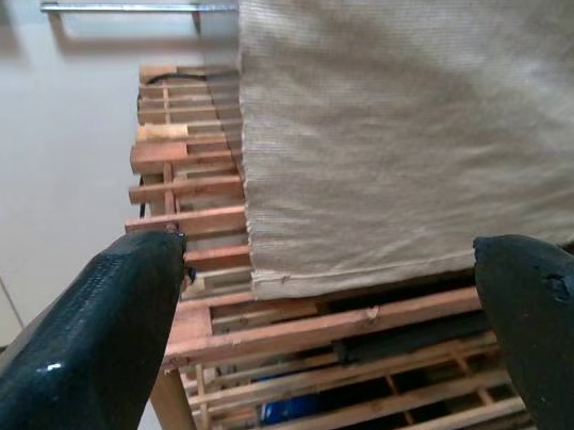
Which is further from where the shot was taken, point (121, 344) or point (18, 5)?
point (18, 5)

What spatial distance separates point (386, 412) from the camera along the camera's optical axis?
409 mm

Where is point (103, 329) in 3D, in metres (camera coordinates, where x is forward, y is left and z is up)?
(0.064, 0.027, -0.017)

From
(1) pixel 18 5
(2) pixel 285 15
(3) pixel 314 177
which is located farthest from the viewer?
(1) pixel 18 5

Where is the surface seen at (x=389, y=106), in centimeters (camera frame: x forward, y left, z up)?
(18.6, -4.4, 4.7)

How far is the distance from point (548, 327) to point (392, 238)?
0.158 meters

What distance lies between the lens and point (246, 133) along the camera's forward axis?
193 mm

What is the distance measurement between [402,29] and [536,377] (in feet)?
0.445

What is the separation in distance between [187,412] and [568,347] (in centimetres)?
27.7

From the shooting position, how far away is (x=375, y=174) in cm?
20.5

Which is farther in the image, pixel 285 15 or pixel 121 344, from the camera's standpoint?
pixel 285 15

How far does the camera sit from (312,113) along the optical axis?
0.605ft

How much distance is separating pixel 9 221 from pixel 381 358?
2.063 ft

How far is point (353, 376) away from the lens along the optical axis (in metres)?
0.452

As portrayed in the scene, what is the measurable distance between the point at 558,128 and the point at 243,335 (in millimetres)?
195

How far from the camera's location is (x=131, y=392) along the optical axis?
2.89 inches

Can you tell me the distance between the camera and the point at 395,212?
0.220 meters

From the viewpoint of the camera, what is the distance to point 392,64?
0.572 ft

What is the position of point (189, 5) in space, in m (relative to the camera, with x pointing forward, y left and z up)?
(0.580, 0.134, 0.285)

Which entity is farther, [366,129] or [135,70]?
[135,70]

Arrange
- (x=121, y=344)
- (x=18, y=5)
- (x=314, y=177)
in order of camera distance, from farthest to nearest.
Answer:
1. (x=18, y=5)
2. (x=314, y=177)
3. (x=121, y=344)

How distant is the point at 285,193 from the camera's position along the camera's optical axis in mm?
207

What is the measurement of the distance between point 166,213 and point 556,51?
27.3cm
